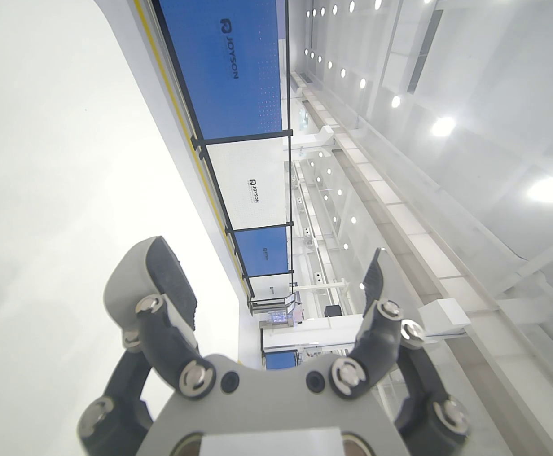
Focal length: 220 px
1. Estimate the depth separation of the spot at pixel (245,186) relative to the spot at pixel (56,99). Round it.
247 centimeters
2. between the spot at pixel (193,168) and the spot at pixel (229,209) which is further from camera
the spot at pixel (229,209)
3. Which is nearer to us in this shot, the spot at pixel (248,312) or the spot at pixel (70,323)?
the spot at pixel (70,323)
4. How far is the spot at pixel (160,118) from me, looking through this camera? Round it.
171 centimeters
